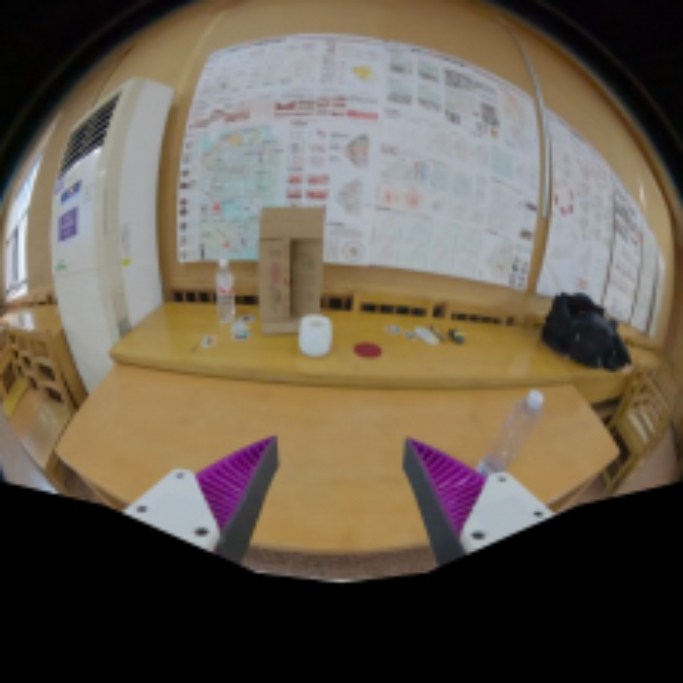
Input: Next, the distance between the point at pixel column 428, row 361 and the tall cardboard box at pixel column 291, row 269. (in m) Use a full sentence.
Output: Measured in 3D, the distance from the point at pixel column 428, row 361 to the tall cardboard box at pixel column 291, row 269 is 0.561 m.
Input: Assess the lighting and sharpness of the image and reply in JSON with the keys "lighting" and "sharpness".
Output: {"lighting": "evenly lit indoors", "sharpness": "slightly soft, with fine text unreadable"}
Input: Estimate the true distance between the white cup at pixel column 315, row 336 and pixel column 510, row 339. (in m) Use a full sentence.
Output: The actual distance between the white cup at pixel column 315, row 336 and pixel column 510, row 339 is close to 0.874 m.
Input: Quick check: how far is pixel column 379, row 343 from pixel column 553, row 437, in m? Use a full sentence.
Output: Taking depth into account, pixel column 379, row 343 and pixel column 553, row 437 are 0.669 m apart.
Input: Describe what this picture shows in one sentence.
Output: A fisheye view over a gripper with purple ribbed fingers shows wooden tables holding bottles, a cardboard box, a white cup-like container and a black bag, with large printed posters on the wall behind and a tall air conditioner on the left.
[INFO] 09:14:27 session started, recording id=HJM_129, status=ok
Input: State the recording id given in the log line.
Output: The recording id is HJM_129.
